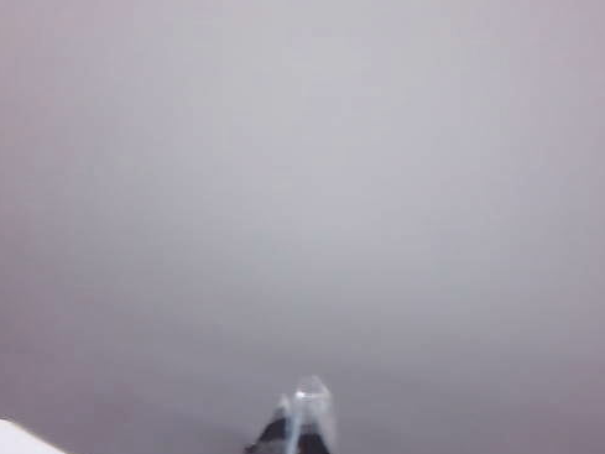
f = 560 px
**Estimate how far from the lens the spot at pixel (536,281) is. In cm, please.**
67.4

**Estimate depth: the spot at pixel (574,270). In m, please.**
0.648

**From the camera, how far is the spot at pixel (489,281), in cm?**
70.2

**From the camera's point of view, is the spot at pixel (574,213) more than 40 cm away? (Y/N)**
Y.

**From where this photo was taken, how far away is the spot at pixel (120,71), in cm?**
84.2

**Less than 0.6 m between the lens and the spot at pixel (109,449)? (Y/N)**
N.

